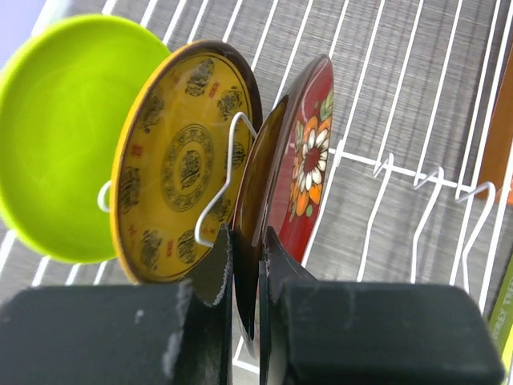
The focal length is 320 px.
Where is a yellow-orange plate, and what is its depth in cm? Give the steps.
Position in the image: (170, 160)
Opposite edges: (129, 278), (225, 44)
Size in the image = √((225 - 129)² + (278 - 44)²) = 253 px
Physical size ≈ 13.3 cm
Distance = focal length × physical size / size in the image = 320 × 13.3 / 253 = 16.8 cm
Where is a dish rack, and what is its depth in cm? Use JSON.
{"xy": [419, 63], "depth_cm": 27.1}
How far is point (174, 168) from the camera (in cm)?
17.9
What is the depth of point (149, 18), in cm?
29.6
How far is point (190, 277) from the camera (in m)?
0.084
